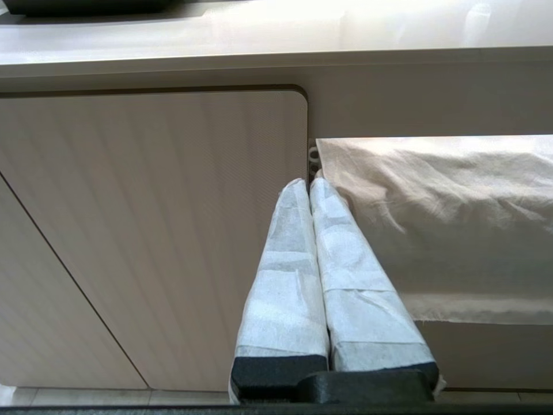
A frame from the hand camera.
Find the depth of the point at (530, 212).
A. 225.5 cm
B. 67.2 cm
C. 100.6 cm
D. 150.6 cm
B
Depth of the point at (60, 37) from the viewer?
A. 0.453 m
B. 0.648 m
A
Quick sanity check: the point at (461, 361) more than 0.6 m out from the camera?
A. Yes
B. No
A
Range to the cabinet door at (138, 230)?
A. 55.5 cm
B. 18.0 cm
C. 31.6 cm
A
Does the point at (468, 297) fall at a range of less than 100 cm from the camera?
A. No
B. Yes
B
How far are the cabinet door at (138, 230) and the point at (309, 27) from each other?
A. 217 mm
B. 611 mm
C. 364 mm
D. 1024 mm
C
